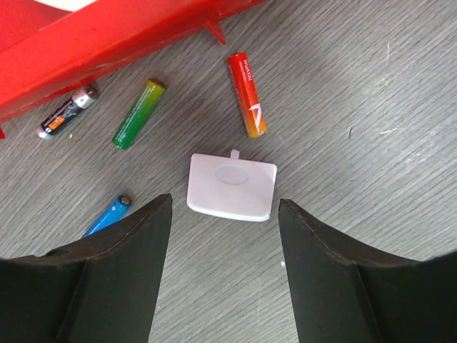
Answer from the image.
(1) Can you confirm the purple-blue battery at 118,209 lies to the right of the end effector? (Y/N)
Solution: N
(2) Distance of the orange battery at 240,68 from the gripper fingertips in centimeters? Reply in plain English.
Solution: The orange battery at 240,68 sits 7.1cm from the gripper's fingertips.
(3) What's the range from the camera to the purple-blue battery at 118,209 in centimeters? Reply in plain English.
Solution: From the viewpoint of this photo, the purple-blue battery at 118,209 is 16.7cm away.
